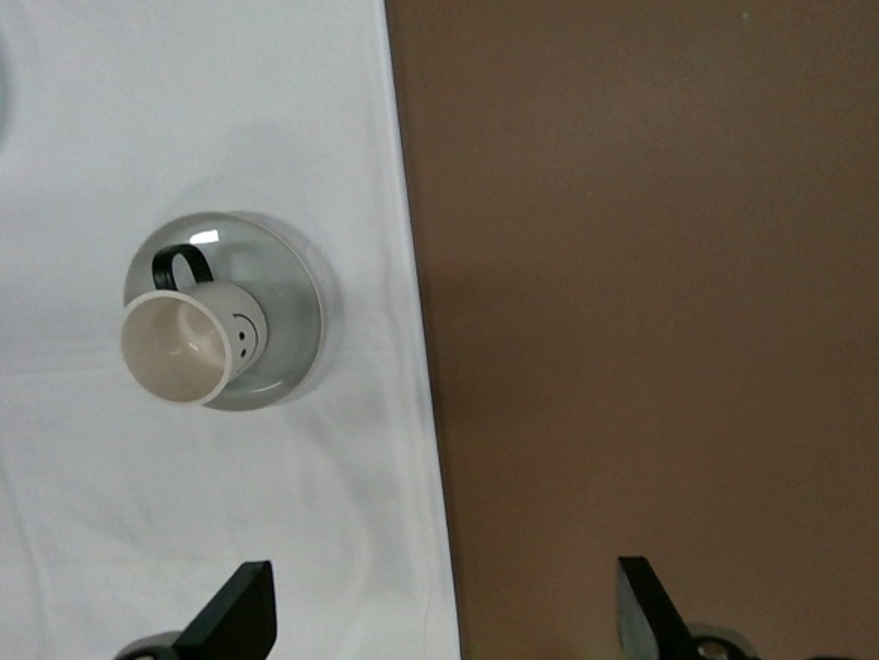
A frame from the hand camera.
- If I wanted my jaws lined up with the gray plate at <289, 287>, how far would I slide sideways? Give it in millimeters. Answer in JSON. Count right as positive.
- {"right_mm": -163}
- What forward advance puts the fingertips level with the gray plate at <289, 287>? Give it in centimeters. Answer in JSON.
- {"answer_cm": 37.8}
